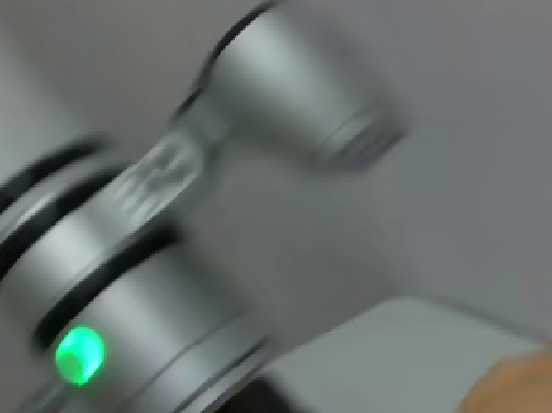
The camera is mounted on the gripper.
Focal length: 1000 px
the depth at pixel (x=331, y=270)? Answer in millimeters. The depth is 919 millimeters.
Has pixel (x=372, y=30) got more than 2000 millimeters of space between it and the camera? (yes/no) No.
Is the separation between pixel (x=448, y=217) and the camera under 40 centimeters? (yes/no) No.
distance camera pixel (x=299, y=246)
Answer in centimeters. Close to 95 centimeters.
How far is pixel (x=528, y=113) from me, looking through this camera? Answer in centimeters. I'd say 62 centimeters.
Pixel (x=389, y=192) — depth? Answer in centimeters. Maybe 79 centimeters.
